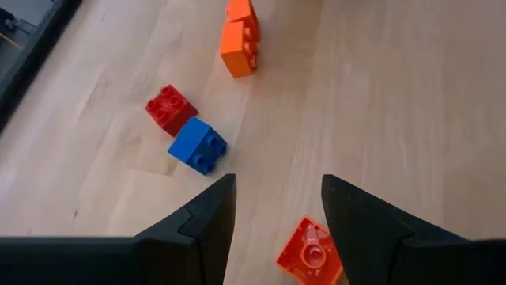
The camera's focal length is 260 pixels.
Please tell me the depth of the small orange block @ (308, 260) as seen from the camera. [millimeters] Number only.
137

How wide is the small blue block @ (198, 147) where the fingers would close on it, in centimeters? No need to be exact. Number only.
3

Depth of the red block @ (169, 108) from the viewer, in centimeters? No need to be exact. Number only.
21

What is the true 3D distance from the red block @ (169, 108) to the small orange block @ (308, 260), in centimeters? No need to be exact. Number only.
16

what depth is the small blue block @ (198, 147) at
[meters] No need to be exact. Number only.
0.18

